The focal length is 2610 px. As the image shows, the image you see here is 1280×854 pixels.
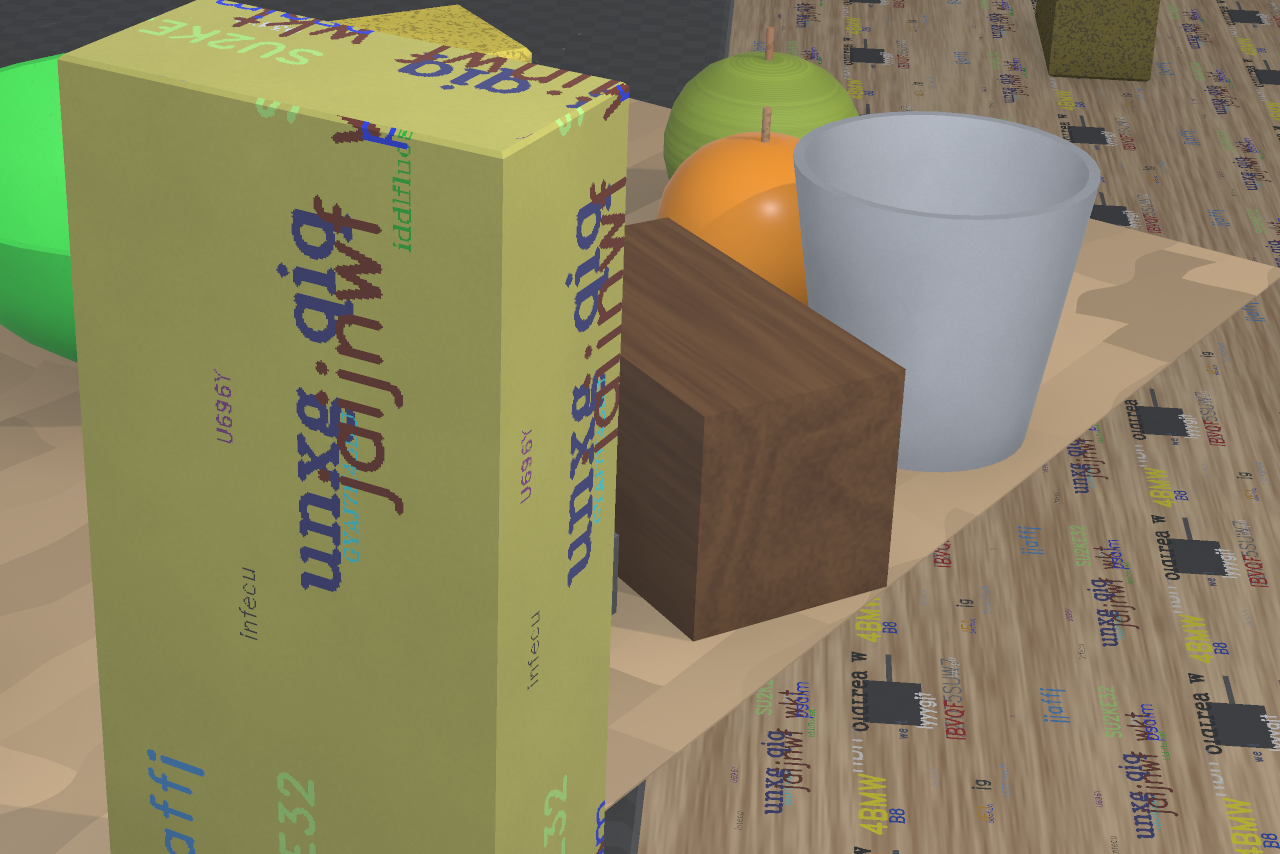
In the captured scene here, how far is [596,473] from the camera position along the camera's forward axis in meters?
0.447

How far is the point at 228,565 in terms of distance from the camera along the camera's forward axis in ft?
1.479

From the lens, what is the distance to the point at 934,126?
718mm

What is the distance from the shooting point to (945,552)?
6.237 ft

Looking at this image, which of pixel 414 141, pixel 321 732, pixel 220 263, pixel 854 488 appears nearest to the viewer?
pixel 414 141

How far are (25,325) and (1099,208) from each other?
194.9 cm

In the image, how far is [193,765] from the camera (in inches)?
18.67

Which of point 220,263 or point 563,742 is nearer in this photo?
point 220,263

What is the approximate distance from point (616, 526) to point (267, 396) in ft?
0.690

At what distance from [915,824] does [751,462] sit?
1.031m

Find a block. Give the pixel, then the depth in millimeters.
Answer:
(745, 442), 594 millimeters

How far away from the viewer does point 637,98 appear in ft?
3.137

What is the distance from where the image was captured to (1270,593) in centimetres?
186.3

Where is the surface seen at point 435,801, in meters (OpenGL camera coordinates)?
(-0.035, -0.064, -0.449)

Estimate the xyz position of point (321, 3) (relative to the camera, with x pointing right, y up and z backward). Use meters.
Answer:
(-0.128, 0.170, -1.046)

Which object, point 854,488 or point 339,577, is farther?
point 854,488

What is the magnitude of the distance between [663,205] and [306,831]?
328mm

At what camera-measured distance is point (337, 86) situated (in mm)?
416
